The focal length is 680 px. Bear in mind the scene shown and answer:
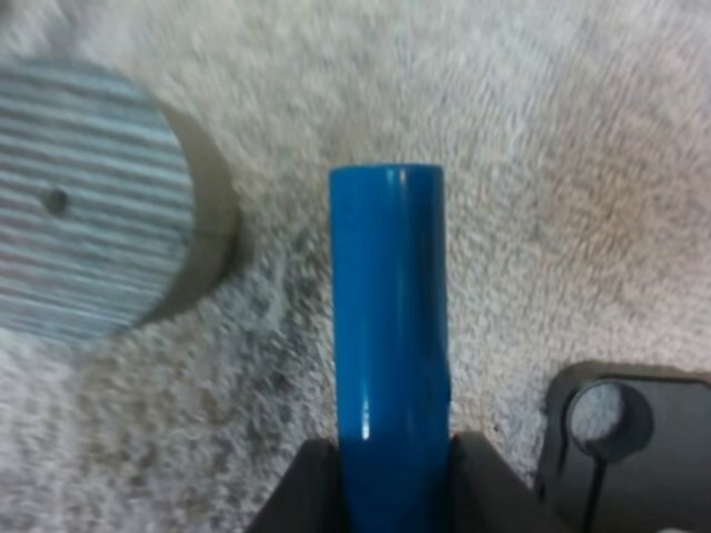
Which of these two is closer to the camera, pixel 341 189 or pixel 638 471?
pixel 341 189

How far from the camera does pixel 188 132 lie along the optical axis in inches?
4.94

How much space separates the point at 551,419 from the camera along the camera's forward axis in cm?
13.8

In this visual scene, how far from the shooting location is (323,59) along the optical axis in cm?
14.0

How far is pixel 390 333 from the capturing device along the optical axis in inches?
3.44

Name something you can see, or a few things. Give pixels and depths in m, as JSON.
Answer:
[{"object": "ribbed metal disc", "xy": [78, 199], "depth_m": 0.117}]

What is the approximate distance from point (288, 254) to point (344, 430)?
0.199ft

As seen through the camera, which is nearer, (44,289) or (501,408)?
(44,289)

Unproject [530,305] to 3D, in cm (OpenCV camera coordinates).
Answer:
(3.4, 0.6, 14.3)

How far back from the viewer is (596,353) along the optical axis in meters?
0.14

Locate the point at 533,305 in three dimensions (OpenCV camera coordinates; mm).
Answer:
(35, 6, 143)

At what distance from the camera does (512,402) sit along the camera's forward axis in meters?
0.14

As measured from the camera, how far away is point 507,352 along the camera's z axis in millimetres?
144

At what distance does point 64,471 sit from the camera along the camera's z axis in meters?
0.15

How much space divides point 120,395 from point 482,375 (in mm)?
79

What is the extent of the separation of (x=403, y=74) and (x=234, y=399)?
0.08 m

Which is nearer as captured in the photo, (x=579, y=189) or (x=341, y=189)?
(x=341, y=189)

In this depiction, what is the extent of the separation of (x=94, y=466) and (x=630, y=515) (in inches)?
4.42
